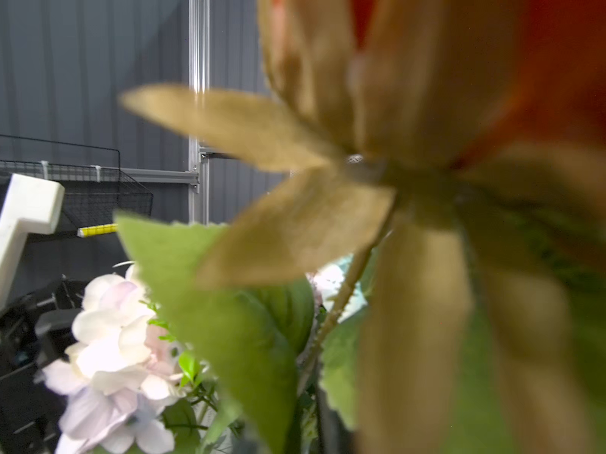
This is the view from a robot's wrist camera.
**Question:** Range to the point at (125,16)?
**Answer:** It's roughly 0.603 m from the lens.

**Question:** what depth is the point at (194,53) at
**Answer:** That's 0.735 m.

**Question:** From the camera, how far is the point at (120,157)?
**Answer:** 0.647 m.

